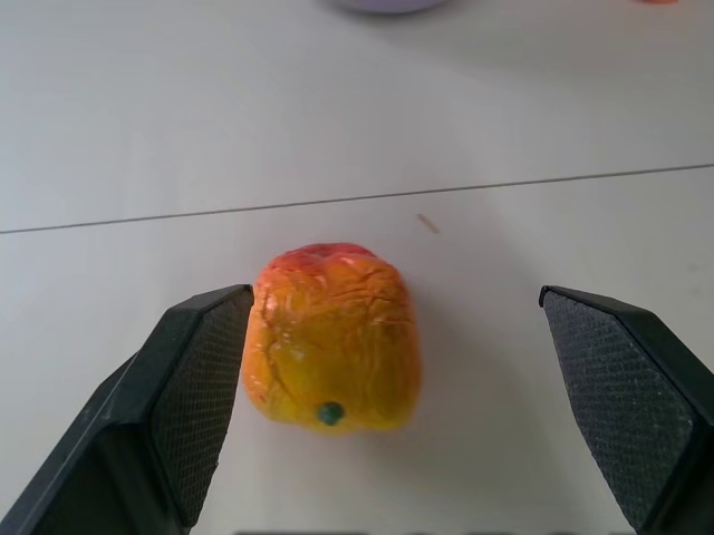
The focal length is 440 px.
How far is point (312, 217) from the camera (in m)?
0.181
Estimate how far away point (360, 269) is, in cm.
12.6
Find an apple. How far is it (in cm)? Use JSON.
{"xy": [331, 338], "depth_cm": 11.5}
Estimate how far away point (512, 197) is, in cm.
18.2
